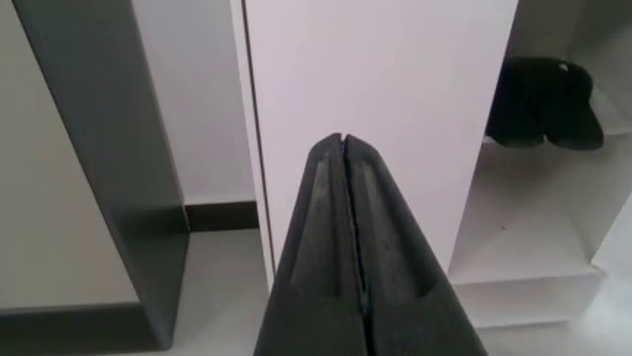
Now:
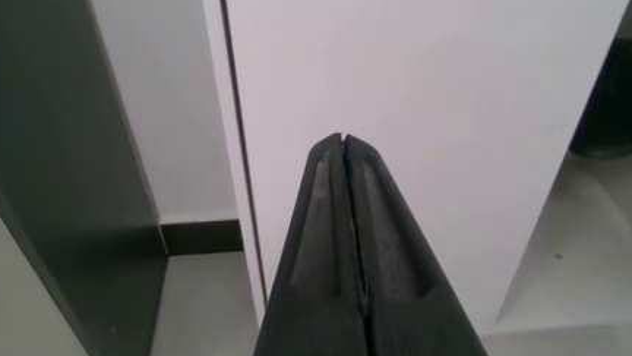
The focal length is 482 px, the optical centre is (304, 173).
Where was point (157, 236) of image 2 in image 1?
[181, 215]
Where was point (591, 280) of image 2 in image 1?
[527, 245]
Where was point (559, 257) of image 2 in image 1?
[504, 228]
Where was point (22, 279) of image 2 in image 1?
[97, 232]
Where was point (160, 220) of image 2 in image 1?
[184, 201]
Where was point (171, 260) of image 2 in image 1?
[192, 235]
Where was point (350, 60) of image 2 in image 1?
[330, 79]
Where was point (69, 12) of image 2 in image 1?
[126, 37]
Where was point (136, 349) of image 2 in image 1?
[169, 301]
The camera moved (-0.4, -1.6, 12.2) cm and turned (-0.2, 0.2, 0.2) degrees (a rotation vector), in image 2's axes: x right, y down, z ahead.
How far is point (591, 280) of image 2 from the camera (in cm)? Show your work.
In image 1: (527, 245)
Lens distortion: small
Corrected for the turn = (527, 245) rotated by (0.2, -0.2, -0.2) degrees = (525, 242)
Disparity in x = 525 - 591 = -66 px
Pixels from centre = 525 - 304 = 221 px
Depth = (focal length * move right - pixels from centre * move ahead) / disparity = (482 * (-0.4) - 221 * 12.2) / (-66) = (-192.8 - 2696.2) / (-66) = -2889 / (-66) = 43.8 cm
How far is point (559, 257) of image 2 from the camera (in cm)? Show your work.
In image 1: (504, 228)
Lens distortion: small
Corrected for the turn = (504, 228) rotated by (0.2, -0.2, -0.2) degrees = (502, 226)
Disparity in x = 502 - 559 = -57 px
Pixels from centre = 502 - 304 = 198 px
Depth = (focal length * move right - pixels from centre * move ahead) / disparity = (482 * (-0.4) - 198 * 12.2) / (-57) = (-192.8 - 2415.6) / (-57) = -2608.4 / (-57) = 45.8 cm
